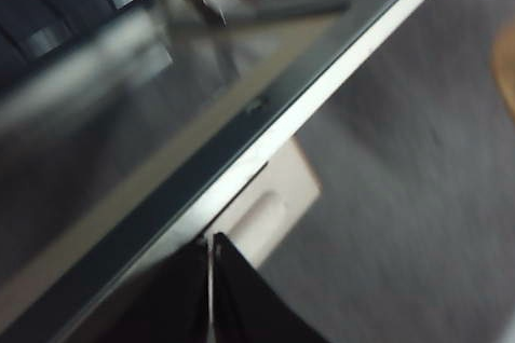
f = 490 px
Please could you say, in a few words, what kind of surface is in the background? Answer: A plain, dark grey surface
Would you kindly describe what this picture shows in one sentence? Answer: A blurry, tilted close-up shows a dark, glossy panel with a pale edge running diagonally across the view, with a pale object partly hidden beneath it and a dark shape at the bottom.
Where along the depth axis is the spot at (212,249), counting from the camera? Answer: About 0.108 m
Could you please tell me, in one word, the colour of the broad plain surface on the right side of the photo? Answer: Grey
